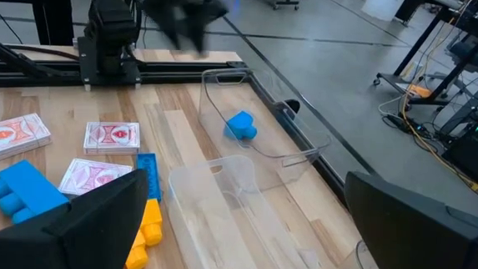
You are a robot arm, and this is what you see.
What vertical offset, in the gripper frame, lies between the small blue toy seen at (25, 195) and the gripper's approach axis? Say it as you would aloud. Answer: Down six inches
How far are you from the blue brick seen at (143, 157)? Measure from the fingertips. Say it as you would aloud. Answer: Sixteen inches
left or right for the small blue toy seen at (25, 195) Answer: Left
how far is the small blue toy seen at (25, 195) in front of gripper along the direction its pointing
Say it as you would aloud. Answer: Eight inches
